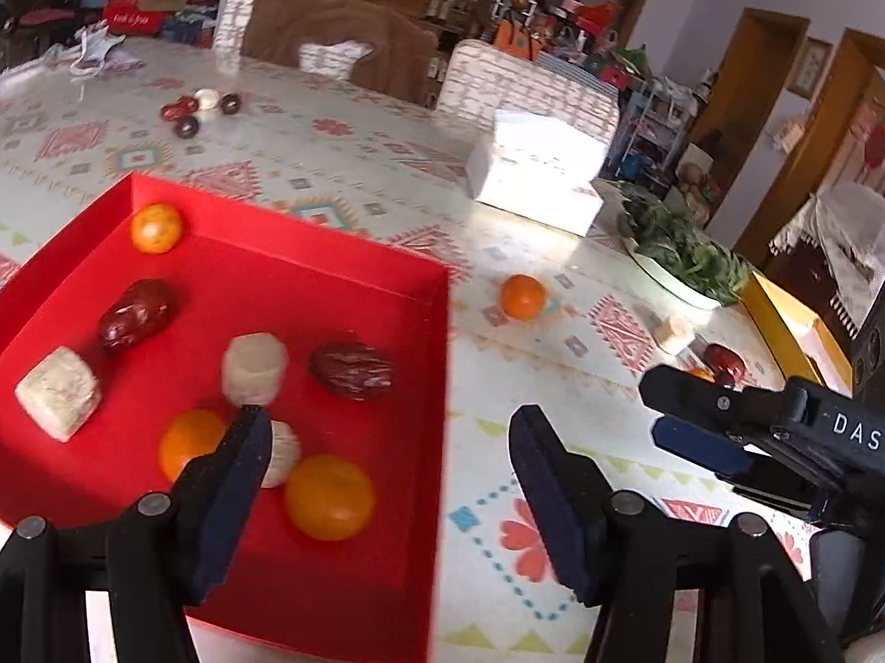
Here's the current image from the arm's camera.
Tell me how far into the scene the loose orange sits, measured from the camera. 31.8 centimetres
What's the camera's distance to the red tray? 14.3 centimetres
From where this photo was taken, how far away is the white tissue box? 44.8 centimetres
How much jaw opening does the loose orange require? 3.6 centimetres
